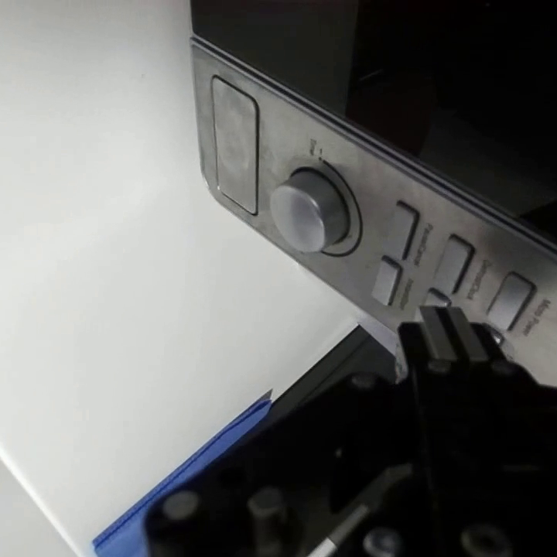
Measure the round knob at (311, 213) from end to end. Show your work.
Real size ≈ 3.0 cm
Edges: (285, 182), (335, 243)
Size in the image = √((335 − 285)² + (243 − 182)²) = 79 px
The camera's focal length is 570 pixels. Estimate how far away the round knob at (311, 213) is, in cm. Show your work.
Distance = focal length × real size / size in the image = 570 × 3.0 / 79 = 21.6 cm
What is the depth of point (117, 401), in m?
0.361
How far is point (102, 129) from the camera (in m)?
0.236
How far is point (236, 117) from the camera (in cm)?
23.4
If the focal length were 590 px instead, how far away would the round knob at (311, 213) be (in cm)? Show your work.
Distance = focal length × real size / size in the image = 590 × 3.0 / 79 = 22.4 cm
